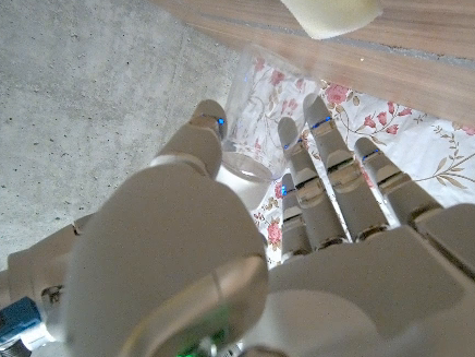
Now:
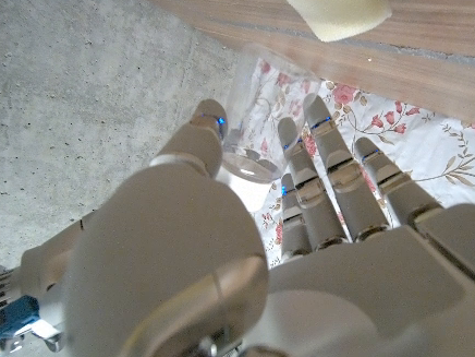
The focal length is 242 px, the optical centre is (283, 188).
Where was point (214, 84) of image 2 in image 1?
[206, 81]
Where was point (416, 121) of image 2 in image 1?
[408, 122]
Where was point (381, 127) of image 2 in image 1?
[374, 127]
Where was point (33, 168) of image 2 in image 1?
[15, 165]
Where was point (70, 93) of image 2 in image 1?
[55, 87]
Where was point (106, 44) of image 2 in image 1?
[93, 37]
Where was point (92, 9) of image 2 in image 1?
[78, 0]
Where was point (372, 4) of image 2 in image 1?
[363, 2]
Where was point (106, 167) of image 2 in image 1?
[93, 165]
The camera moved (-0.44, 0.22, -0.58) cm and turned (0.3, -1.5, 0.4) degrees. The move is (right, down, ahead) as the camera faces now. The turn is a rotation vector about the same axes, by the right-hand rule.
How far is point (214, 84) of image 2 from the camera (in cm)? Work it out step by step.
Same point in image 1: (206, 81)
Lens distortion: small, but non-square pixels can throw off triangulation
Estimated depth ≈ 81.2 cm
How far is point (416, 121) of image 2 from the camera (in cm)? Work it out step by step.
Same point in image 1: (408, 122)
Lens distortion: small, but non-square pixels can throw off triangulation
Estimated depth ≈ 48.1 cm
